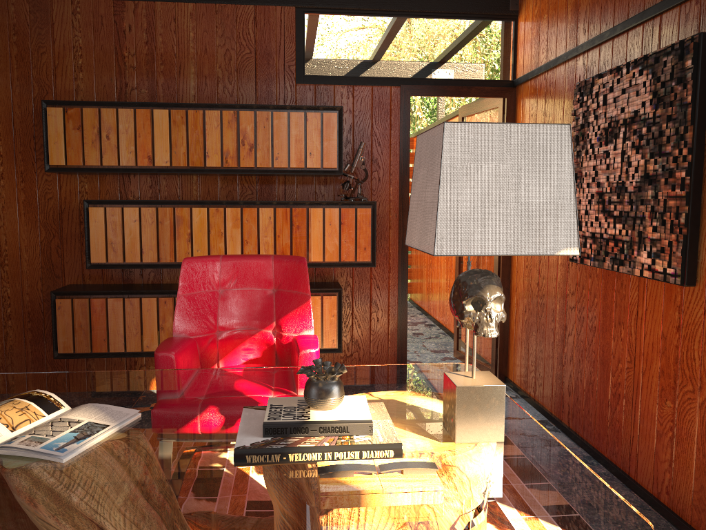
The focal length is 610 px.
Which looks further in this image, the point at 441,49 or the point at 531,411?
the point at 441,49

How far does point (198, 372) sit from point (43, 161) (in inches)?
91.1

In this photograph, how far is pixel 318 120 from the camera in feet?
11.4

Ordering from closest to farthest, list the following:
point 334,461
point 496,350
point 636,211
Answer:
point 334,461 < point 636,211 < point 496,350

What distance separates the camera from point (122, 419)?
5.09ft

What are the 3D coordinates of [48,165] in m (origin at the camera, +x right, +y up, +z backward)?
(-1.68, 0.55, -3.38)

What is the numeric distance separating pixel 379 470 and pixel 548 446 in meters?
0.46

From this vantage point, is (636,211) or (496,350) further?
(496,350)

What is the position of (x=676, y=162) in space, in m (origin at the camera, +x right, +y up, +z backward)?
(1.16, 0.37, -2.20)

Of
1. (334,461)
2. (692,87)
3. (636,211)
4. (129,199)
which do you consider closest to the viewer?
(334,461)

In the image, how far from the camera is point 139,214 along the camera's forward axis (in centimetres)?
346

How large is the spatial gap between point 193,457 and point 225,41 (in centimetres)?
296

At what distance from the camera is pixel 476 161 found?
1.26 m

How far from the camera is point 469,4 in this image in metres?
3.81

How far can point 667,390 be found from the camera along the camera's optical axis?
2353mm

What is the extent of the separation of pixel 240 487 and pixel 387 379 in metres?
0.82

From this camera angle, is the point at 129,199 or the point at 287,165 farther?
the point at 129,199

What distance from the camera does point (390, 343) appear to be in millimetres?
3987

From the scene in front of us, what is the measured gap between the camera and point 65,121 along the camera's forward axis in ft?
11.1

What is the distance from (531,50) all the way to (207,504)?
3.33 metres

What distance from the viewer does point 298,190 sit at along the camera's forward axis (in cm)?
383

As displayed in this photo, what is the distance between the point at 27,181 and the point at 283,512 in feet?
10.7

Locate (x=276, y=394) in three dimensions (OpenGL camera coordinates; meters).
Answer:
(-0.23, -0.38, -1.81)
